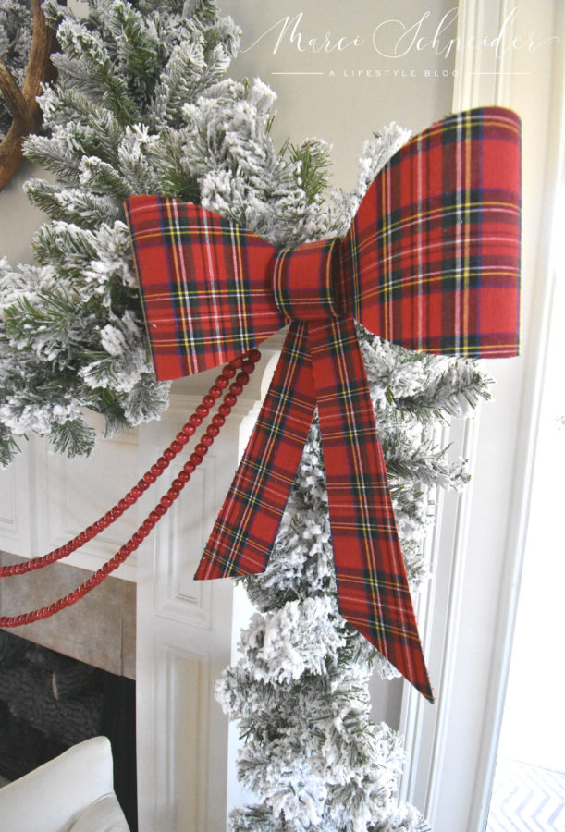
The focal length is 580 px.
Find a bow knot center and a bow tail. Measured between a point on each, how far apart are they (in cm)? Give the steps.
Bow knot center: at (308, 281), depth ~ 50.2 cm
Bow tail: at (362, 504), depth ~ 51.7 cm
Difference in the image plane ~ 20.0 cm
Depth difference = 51.7 - 50.2 = 1.5 cm
Straight-line distance = sqrt(difference in the image plane**2 + depth difference**2) = sqrt(20.0**2 + 1.5**2) = 20.1 cm
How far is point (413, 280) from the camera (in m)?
0.443
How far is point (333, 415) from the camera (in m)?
0.526
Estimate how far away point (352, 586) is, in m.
0.523
